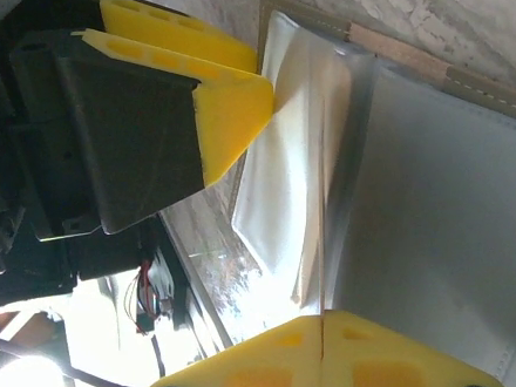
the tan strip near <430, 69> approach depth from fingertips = 4.4 cm
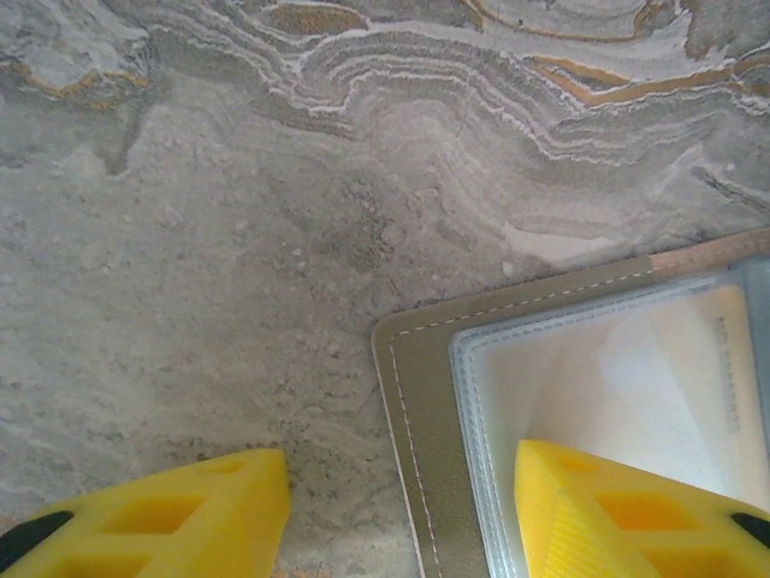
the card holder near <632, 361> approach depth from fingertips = 1.7 cm
